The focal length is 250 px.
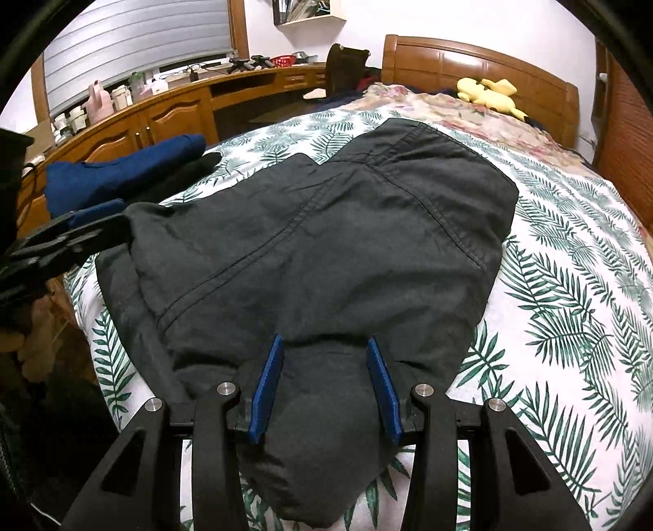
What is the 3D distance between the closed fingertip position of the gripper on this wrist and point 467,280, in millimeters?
99

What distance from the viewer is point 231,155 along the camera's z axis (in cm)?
49.1

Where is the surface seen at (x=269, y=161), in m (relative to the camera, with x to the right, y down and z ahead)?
(-0.103, -0.210, 0.424)

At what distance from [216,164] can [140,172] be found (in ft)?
0.59

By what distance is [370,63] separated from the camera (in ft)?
4.36

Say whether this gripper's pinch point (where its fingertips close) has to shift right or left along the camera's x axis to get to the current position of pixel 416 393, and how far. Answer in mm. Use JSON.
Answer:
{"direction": "right", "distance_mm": 29}

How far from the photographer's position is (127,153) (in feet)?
2.43

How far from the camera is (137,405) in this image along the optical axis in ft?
0.39

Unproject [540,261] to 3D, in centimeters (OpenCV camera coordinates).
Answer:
(25.3, -1.9, 22.2)

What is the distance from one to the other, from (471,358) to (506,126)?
1322 millimetres

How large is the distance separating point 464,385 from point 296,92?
5.736 ft

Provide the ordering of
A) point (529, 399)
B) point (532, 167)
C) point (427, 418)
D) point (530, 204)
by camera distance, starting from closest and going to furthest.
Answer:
point (427, 418)
point (529, 399)
point (530, 204)
point (532, 167)

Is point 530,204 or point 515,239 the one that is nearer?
point 515,239

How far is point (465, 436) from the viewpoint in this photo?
6.1 cm

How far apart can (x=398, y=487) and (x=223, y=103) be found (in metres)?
1.44

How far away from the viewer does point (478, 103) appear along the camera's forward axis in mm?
962

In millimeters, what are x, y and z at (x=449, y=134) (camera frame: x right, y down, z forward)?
(386, -447, 639)

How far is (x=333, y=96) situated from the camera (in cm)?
100.3

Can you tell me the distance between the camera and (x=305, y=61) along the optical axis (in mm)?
1474

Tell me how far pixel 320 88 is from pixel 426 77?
0.73 meters

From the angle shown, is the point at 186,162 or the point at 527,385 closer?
the point at 527,385

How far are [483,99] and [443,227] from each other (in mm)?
1438

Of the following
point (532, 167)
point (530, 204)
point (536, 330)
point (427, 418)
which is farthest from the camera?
point (532, 167)

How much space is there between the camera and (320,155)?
42.9 cm

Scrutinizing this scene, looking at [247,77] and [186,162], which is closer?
[186,162]

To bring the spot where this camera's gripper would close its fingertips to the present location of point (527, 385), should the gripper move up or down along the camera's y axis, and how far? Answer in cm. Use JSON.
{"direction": "down", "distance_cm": 4.0}

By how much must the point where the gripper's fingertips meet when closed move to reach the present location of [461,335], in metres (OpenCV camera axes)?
(0.083, -0.001, 0.010)
